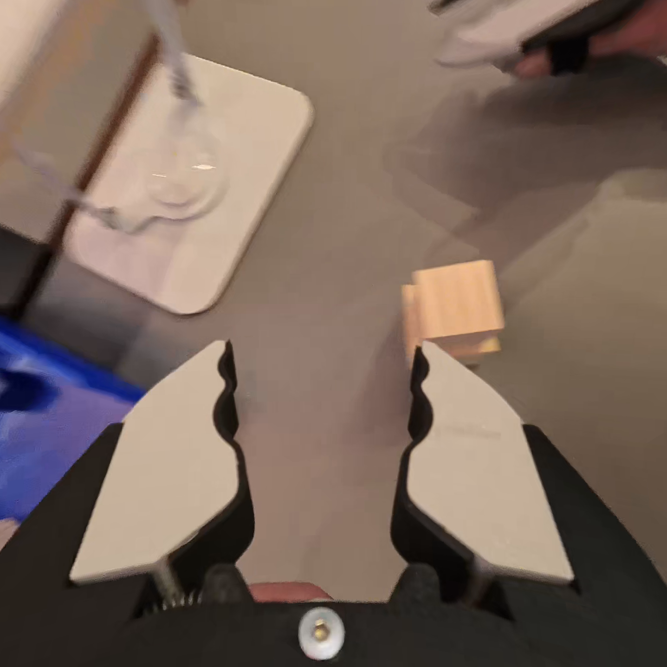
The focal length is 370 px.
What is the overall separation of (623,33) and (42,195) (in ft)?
1.60

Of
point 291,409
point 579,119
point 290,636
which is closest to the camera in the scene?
point 290,636

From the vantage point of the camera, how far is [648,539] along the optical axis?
0.776 ft

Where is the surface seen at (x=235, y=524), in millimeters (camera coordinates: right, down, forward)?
(-18, 36, 66)

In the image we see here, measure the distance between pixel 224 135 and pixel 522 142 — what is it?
25.5cm

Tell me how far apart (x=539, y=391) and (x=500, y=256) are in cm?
10.7

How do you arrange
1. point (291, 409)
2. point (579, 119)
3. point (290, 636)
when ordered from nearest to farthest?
point (290, 636) < point (291, 409) < point (579, 119)

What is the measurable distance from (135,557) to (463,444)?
0.07m

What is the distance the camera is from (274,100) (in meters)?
0.36

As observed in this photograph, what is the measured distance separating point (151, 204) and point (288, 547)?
319mm

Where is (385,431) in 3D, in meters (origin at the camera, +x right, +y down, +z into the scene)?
(0.040, 0.077, 0.279)

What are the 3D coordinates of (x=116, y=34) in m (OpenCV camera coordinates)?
(-0.223, -0.303, 0.416)

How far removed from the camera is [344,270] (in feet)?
1.04

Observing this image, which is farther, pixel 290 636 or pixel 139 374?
pixel 139 374

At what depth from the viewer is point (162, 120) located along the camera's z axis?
14.76 inches

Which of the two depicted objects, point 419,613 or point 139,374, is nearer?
point 419,613

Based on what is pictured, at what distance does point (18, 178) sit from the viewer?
0.40 metres

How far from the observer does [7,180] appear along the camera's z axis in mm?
397

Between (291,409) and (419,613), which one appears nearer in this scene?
(419,613)

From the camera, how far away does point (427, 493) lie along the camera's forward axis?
7.0 cm

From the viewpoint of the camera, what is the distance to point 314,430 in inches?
11.33

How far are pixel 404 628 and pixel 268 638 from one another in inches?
0.71

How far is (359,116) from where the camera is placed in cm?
34.8
